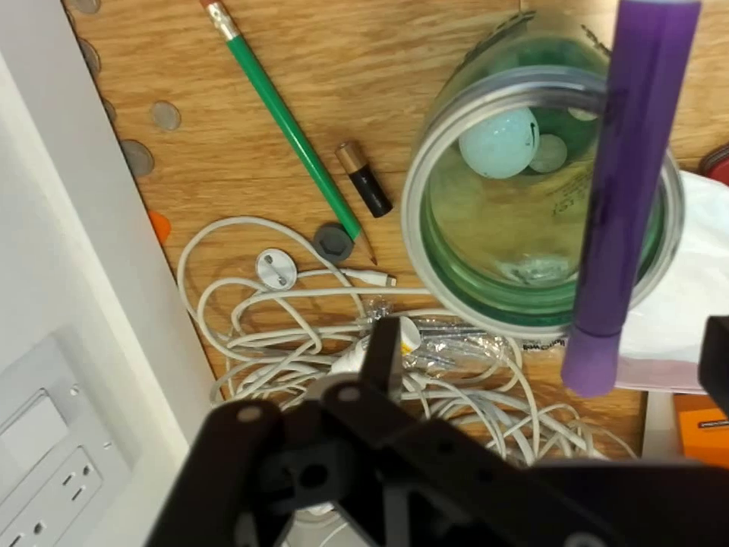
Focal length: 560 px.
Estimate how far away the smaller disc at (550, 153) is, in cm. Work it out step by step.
Physical size ≈ 2.2 cm
Edges: (543, 173), (557, 136)
Size in the image = √((557 - 543)² + (173 - 136)²) = 40 px
Depth = focal length × physical size / size in the image = 560 × 2.2 / 40 = 30.8 cm
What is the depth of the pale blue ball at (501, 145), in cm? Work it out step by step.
Physical size ≈ 4.1 cm
Edges: (466, 163), (538, 128)
Size in the image = √((538 - 466)² + (163 - 128)²) = 80 px
Depth = focal length × physical size / size in the image = 560 × 4.1 / 80 = 28.7 cm
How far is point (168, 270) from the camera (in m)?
0.402
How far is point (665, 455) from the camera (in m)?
0.403
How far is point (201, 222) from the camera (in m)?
0.384
